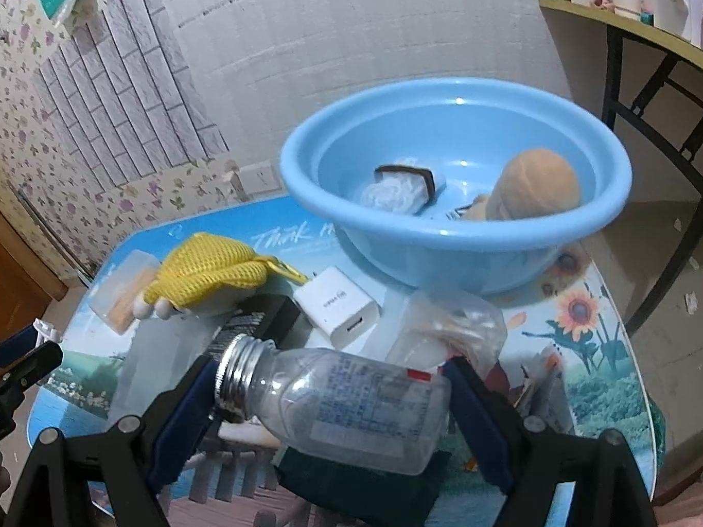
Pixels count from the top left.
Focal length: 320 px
1. Suppose a haze effect is added that grows stronger toward the top of the picture; which of the tan plush toy at (x=539, y=183) or the white charger at (x=330, y=299) looks hazier? Return JSON.
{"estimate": "the tan plush toy"}
2. If I poke the right side of the white charger at (x=330, y=299), as seen in the image, does it move closer to the tan plush toy at (x=539, y=183)? Return JSON.
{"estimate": "no"}
3. Suppose you stand behind the camera facing the same way. Which shoulder, left or right, is the blue plastic basin at (x=462, y=127) farther from? Return JSON.
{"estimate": "left"}
4. Would a stick that only spans the distance from the camera to the white charger at (x=330, y=299) be long enough to touch the tan plush toy at (x=539, y=183) from the camera? Return JSON.
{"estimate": "yes"}
5. If the image were rotated 180 degrees, which side of the white charger at (x=330, y=299) would the tan plush toy at (x=539, y=183) be on, right or left? Return JSON.
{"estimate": "left"}
6. In a re-render with exponential distance fog, which would show stronger contrast, the tan plush toy at (x=539, y=183) or the white charger at (x=330, y=299)? Return JSON.
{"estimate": "the tan plush toy"}
